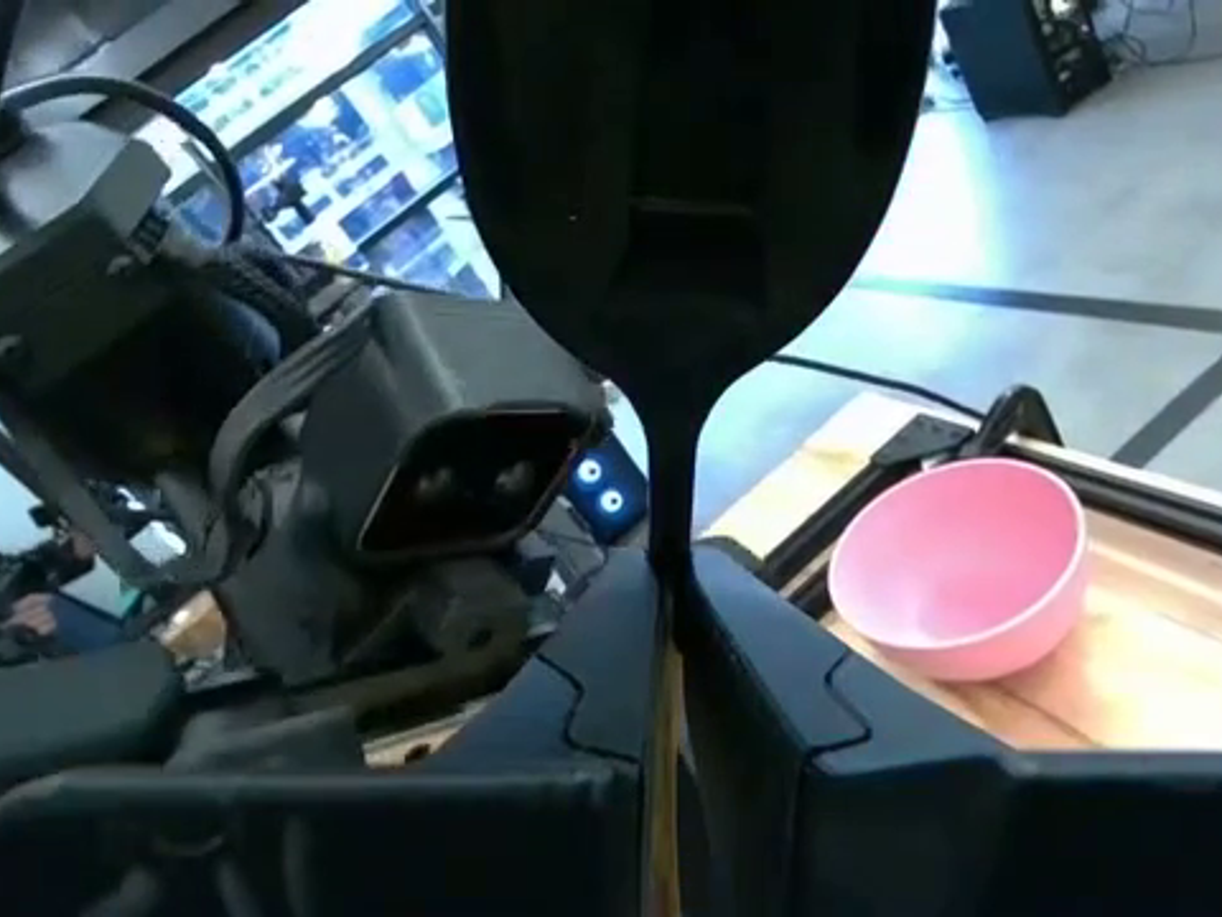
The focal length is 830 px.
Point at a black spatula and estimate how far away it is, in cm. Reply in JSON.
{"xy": [670, 230], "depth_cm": 8.9}
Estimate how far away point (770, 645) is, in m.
0.079
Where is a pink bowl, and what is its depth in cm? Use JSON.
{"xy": [966, 566], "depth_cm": 53.3}
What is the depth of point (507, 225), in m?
0.087
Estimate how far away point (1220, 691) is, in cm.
41.1
